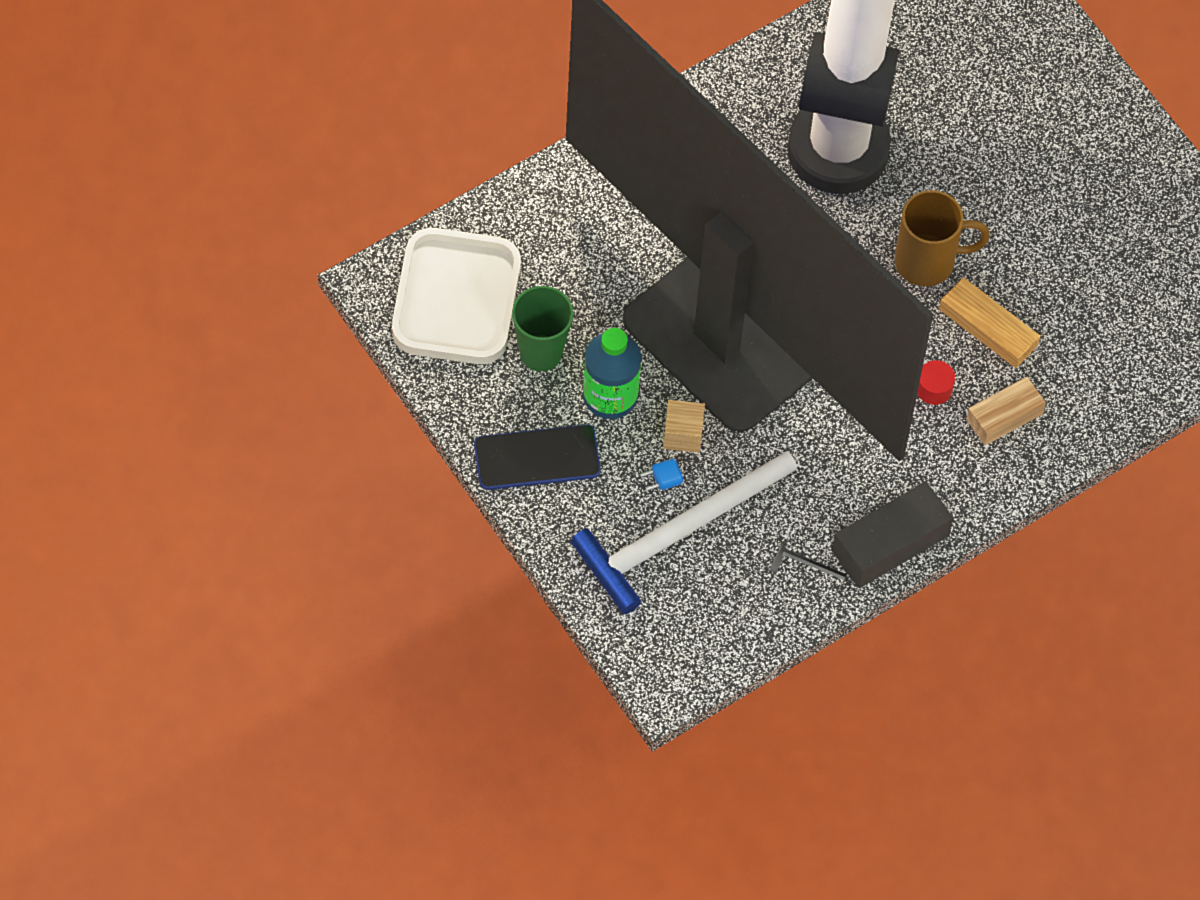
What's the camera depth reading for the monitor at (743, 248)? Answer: 5.33 meters
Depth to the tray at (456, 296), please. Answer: 5.61 meters
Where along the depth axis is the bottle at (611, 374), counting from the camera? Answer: 5.45 meters
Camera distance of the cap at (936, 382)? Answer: 5.54 meters
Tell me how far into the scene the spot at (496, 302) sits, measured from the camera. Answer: 5.61 meters
